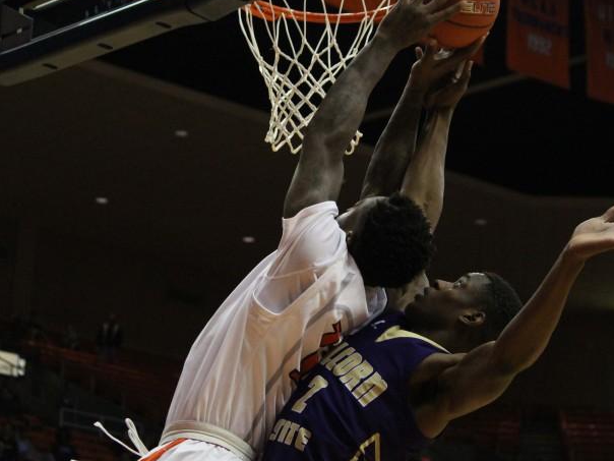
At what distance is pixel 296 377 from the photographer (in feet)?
12.0

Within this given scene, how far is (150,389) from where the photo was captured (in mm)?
20922

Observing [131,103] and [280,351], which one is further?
[131,103]

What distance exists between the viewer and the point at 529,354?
3.32 meters

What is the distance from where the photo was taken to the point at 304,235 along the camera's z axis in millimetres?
3533

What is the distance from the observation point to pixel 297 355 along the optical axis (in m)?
3.62

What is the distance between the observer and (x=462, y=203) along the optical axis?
781 inches

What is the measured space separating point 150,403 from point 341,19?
1476 centimetres

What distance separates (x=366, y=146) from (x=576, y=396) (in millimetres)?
9751

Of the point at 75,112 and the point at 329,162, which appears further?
the point at 75,112

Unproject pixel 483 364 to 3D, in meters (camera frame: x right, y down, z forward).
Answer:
(0.41, 0.31, 3.39)

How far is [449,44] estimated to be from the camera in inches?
163

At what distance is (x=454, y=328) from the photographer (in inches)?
148

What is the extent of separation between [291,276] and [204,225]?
18269 mm

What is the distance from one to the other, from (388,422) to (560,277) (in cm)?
61

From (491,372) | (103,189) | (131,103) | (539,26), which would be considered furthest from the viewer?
(103,189)

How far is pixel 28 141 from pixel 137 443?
48.2 ft

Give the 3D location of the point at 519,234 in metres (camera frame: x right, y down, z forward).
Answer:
(3.09, 0.06, 21.13)

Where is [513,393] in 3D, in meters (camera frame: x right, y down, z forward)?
(3.74, 2.94, 26.33)

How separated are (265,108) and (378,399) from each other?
13.6 m

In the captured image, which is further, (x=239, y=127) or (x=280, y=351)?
(x=239, y=127)

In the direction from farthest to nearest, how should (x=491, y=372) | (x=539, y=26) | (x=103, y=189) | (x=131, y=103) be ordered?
(x=103, y=189), (x=131, y=103), (x=539, y=26), (x=491, y=372)

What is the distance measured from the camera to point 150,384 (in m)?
21.2
